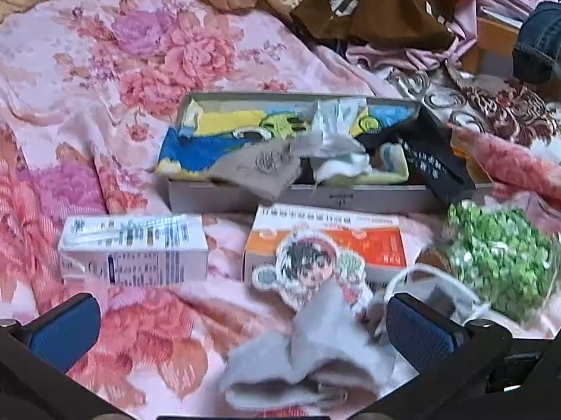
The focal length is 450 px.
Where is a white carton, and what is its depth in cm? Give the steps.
Location: (134, 250)
Edge pixels: (59, 250), (208, 250)
Apparent size = 208 - 59 = 149 px
Actual size ~ 11.1 cm
Distance from the camera = focal length * actual size / apparent size = 450 * 11.1 / 149 = 33.5 cm
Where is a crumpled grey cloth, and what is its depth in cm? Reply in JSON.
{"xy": [309, 359], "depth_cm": 21.6}
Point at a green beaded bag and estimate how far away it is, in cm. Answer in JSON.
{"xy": [505, 256], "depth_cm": 33.3}
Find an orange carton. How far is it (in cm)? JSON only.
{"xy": [327, 244], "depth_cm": 31.9}
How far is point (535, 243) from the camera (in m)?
0.34
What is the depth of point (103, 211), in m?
0.40
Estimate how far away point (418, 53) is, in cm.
71.6
